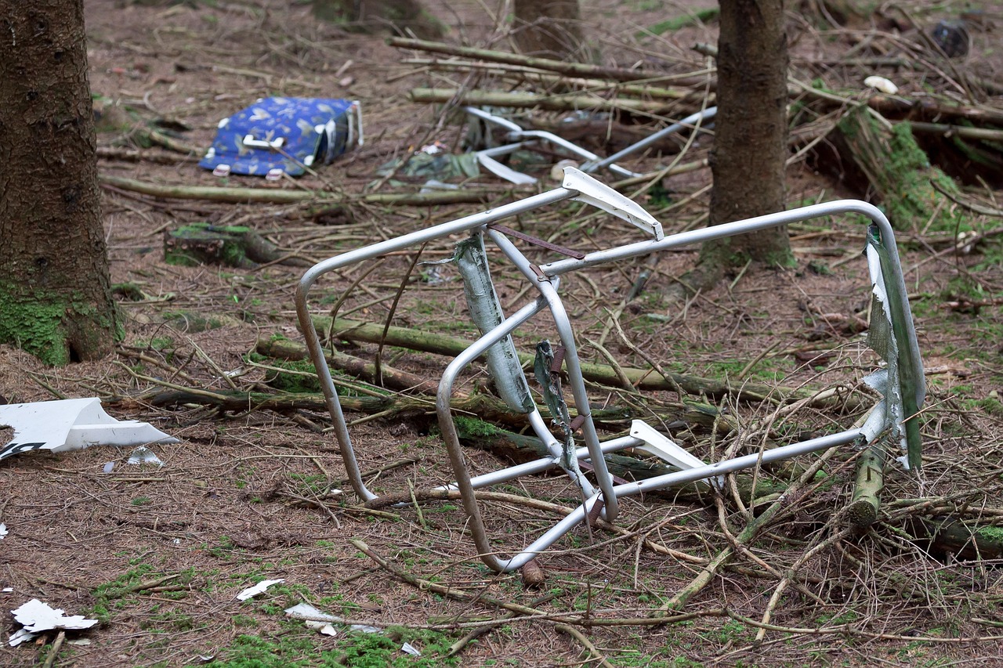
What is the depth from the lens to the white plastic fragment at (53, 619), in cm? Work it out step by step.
Edges: (8, 643), (97, 621)
Physical span across the line of sight ≈ 23.7 cm
Span in pixels = √((97 - 8)² + (643 - 621)²) = 92 px
Focal length ≈ 1800 px
Depth = focal length · physical span / span in pixels = 1800 · 23.7 / 92 = 463.7 cm
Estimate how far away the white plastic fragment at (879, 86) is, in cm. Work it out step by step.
Edges: (864, 79), (898, 92)
Physical span across the line of sight ≈ 25.8 cm
Span in pixels = √((898 - 864)² + (92 - 79)²) = 36 px
Depth = focal length · physical span / span in pixels = 1800 · 25.8 / 36 = 1290.0 cm
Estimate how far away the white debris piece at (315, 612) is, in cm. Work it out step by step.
Edges: (285, 609), (340, 619)
Physical span across the line of sight ≈ 15.0 cm
Span in pixels = √((340 - 285)² + (619 - 609)²) = 56 px
Depth = focal length · physical span / span in pixels = 1800 · 15.0 / 56 = 482.1 cm
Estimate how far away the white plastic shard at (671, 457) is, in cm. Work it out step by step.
Edges: (631, 426), (722, 487)
Physical span across the line of sight ≈ 34.8 cm
Span in pixels = √((722 - 631)² + (487 - 426)²) = 110 px
Depth = focal length · physical span / span in pixels = 1800 · 34.8 / 110 = 569.5 cm
